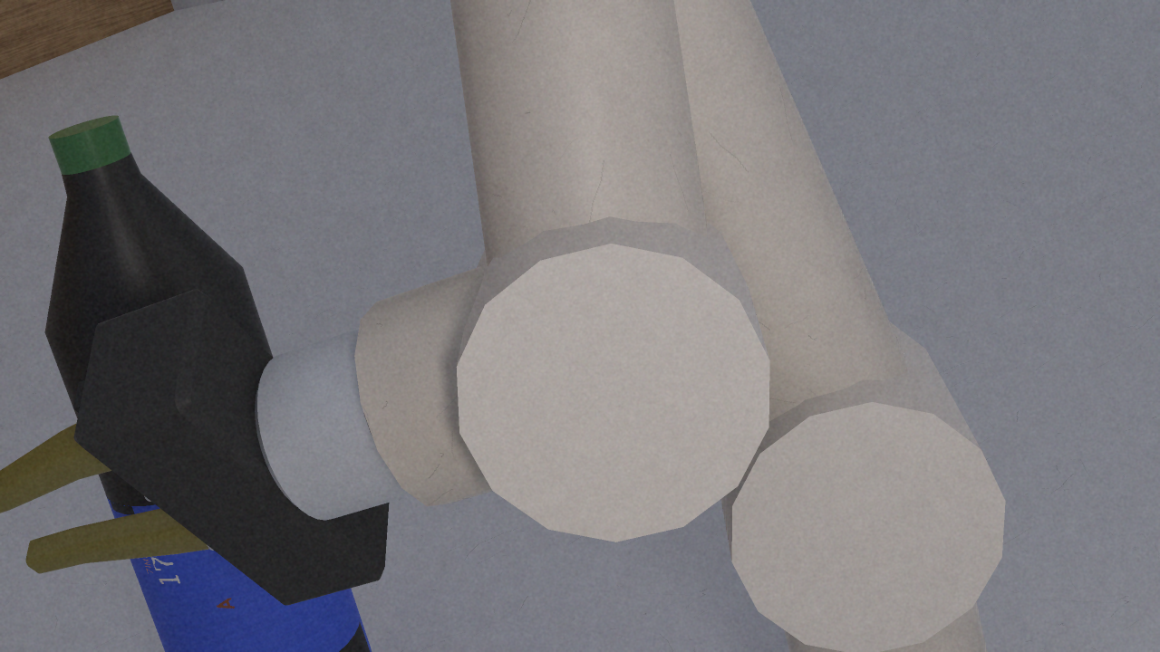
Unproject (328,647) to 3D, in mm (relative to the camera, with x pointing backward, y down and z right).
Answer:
(-792, 143, -112)

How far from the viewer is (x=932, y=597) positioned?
57.5 cm

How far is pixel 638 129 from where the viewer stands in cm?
51.1

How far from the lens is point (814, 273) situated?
0.561 meters

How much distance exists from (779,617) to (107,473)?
0.326 metres

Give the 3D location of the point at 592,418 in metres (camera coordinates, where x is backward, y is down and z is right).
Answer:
(-0.497, 0.026, 0.003)

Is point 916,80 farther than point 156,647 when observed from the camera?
Yes

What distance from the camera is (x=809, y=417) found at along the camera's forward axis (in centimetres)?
55.6

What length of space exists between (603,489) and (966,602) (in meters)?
0.145

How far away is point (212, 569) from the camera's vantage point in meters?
0.761

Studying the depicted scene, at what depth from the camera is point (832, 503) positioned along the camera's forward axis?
0.565m

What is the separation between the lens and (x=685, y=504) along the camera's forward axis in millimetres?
505

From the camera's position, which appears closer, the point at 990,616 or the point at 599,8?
the point at 599,8

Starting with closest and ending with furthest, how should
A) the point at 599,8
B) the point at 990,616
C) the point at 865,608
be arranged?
the point at 599,8 → the point at 865,608 → the point at 990,616

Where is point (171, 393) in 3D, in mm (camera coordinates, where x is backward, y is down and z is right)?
(-528, 20, -121)

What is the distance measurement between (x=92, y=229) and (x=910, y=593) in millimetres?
370

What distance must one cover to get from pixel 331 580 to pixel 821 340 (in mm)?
185

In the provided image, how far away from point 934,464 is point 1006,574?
0.290m

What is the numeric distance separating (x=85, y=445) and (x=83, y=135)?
230 millimetres

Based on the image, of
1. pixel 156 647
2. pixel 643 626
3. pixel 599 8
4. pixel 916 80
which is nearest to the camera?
pixel 599 8

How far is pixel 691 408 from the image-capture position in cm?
49.6

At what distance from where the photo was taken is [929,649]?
1.968 feet
